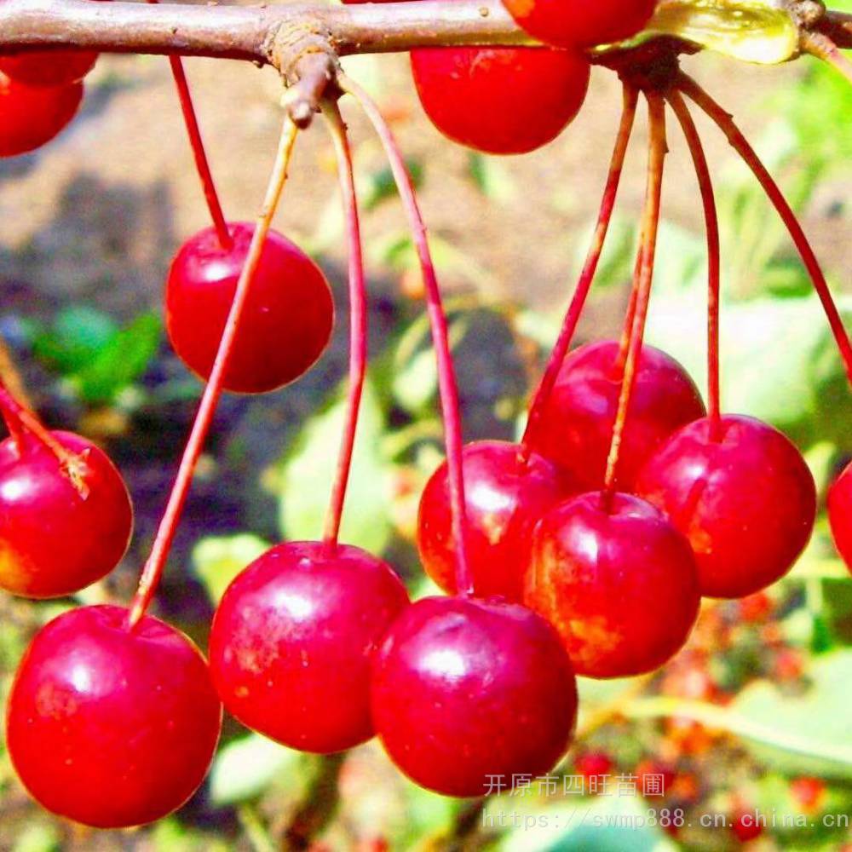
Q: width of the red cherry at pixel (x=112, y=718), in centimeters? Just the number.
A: 1.6
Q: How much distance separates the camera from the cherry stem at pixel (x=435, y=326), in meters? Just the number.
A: 0.150
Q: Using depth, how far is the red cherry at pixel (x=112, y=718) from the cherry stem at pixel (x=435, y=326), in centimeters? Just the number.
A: 3.7
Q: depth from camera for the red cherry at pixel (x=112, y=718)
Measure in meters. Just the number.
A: 0.150
